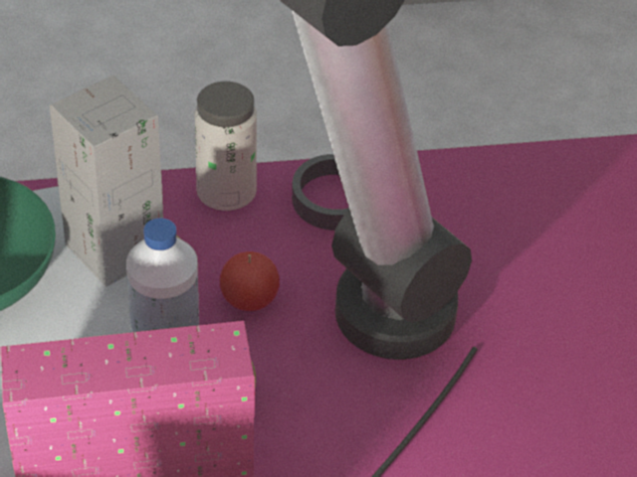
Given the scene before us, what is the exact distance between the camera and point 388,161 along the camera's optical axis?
1440 millimetres

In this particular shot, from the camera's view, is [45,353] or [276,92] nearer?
[45,353]

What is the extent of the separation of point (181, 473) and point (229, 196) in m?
0.371

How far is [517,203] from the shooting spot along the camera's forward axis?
5.914 feet

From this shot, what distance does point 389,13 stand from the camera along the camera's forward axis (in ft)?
4.211

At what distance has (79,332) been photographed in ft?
5.437

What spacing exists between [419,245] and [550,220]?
27.4 cm

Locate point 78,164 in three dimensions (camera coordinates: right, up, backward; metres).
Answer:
(-0.230, 0.071, -1.607)

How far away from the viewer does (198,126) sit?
1707mm

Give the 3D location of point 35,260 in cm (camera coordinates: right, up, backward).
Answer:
(-28.6, -2.3, -169.6)

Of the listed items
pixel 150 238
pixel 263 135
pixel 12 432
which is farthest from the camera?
pixel 263 135

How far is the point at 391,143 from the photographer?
1.425 m

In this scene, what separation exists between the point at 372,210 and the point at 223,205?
0.307m

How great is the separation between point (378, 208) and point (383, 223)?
0.081ft

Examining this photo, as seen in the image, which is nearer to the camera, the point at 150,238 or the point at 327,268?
the point at 150,238

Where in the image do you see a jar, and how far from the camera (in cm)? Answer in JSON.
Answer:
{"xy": [226, 145], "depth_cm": 170.5}

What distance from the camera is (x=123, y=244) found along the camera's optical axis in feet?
5.498

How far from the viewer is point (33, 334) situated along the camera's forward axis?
1.653 metres
